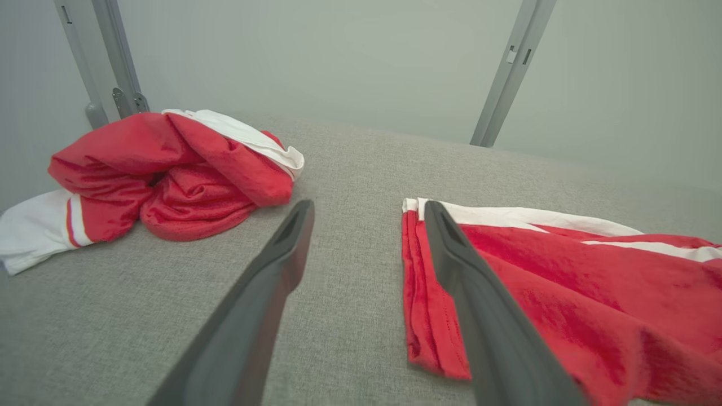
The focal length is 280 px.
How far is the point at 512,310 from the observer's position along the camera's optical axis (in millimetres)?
64

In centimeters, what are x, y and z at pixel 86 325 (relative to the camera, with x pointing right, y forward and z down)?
(-17.2, 16.1, 8.2)

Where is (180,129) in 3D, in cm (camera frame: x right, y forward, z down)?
(-13.3, 19.8, -4.8)

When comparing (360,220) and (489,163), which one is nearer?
(360,220)

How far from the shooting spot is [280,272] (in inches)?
3.07

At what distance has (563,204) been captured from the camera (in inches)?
12.92

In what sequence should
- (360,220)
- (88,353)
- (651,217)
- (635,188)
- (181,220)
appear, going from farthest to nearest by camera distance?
(635,188) → (651,217) → (360,220) → (181,220) → (88,353)

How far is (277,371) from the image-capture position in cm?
16.3

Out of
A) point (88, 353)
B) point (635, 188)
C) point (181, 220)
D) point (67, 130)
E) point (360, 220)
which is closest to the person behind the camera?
point (88, 353)

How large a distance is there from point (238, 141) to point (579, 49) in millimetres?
741

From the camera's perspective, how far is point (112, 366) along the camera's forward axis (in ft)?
0.487

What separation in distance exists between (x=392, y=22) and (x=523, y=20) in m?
0.278

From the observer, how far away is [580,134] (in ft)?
2.270

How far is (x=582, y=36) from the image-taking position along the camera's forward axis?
1.880 ft

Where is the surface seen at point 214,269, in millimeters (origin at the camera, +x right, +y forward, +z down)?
(-109, 200, 55)

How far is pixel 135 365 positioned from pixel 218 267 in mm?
72

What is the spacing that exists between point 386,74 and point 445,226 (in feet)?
2.024

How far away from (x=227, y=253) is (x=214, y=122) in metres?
0.121

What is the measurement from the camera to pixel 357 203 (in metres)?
0.274

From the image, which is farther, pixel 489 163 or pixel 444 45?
pixel 444 45

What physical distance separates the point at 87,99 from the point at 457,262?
0.839 metres

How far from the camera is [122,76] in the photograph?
65.2cm

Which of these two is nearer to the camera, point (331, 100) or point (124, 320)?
point (124, 320)
